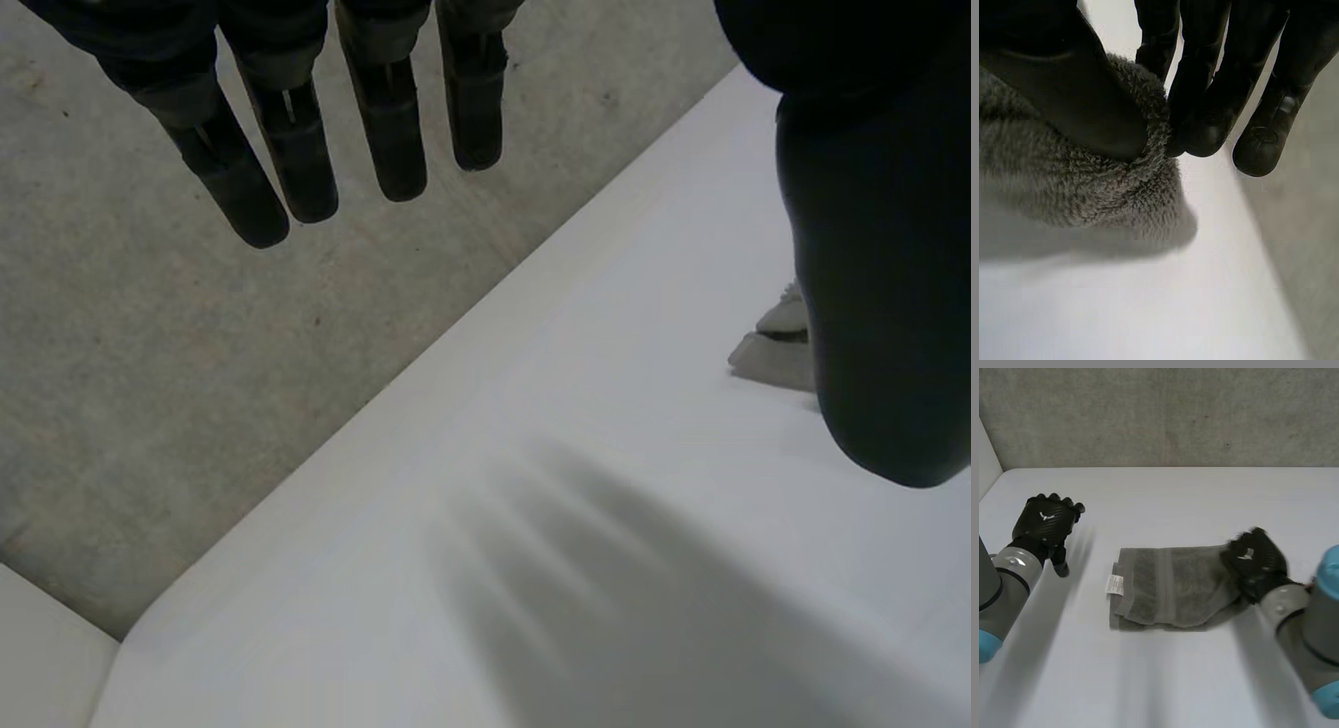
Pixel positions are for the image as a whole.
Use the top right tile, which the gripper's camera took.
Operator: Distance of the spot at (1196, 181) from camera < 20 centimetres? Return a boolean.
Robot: False
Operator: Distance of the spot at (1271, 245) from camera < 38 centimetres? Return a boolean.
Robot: False
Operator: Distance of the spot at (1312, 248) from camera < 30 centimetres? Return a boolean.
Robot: False
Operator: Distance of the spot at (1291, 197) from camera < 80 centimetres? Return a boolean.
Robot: True
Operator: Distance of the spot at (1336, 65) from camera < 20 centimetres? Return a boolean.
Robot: False
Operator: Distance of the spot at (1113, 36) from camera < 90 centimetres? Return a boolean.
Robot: True
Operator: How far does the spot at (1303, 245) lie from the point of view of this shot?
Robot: ~60.9 centimetres.
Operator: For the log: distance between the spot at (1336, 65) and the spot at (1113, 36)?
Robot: ~44.5 centimetres.
